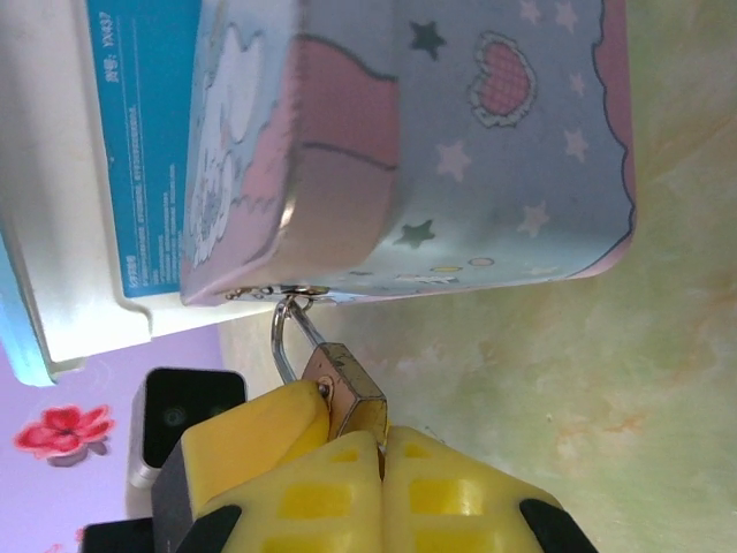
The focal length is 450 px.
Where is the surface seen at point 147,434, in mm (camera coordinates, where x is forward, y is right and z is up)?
(164, -83, -58)

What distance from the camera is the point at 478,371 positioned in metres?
0.168

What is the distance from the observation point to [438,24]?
70mm

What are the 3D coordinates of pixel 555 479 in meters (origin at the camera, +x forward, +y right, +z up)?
(0.140, 0.058, -0.064)

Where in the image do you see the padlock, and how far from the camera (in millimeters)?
[350,393], 96 millimeters

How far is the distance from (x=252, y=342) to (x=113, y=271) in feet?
0.779

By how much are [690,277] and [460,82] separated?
0.072 meters

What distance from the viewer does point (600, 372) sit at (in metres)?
0.123

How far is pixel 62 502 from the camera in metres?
0.610

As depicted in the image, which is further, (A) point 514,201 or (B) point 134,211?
(B) point 134,211

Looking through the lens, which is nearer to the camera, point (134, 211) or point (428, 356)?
point (428, 356)

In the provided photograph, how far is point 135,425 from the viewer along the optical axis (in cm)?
17.3

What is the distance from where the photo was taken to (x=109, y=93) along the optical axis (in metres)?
0.212

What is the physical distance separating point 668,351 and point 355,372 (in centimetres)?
7.5

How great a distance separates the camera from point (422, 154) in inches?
2.76

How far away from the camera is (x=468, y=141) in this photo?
0.239ft

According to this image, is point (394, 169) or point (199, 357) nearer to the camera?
point (394, 169)

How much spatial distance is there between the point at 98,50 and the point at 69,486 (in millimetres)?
649
